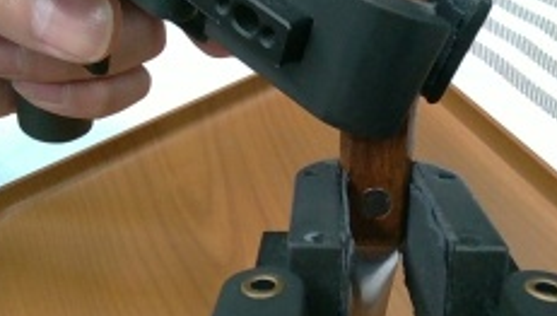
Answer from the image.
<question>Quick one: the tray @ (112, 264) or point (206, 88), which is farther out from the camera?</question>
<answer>Point (206, 88) is further.</answer>
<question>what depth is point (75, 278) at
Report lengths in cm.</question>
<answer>The depth is 25.2 cm.</answer>
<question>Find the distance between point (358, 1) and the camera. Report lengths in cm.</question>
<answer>Maybe 8.2 cm.</answer>
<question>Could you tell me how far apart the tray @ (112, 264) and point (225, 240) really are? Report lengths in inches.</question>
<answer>Approximately 2.2 in.</answer>
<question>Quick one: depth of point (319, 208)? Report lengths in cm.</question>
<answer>About 8.1 cm.</answer>
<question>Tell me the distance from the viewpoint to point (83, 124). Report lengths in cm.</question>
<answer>It's 18.9 cm away.</answer>
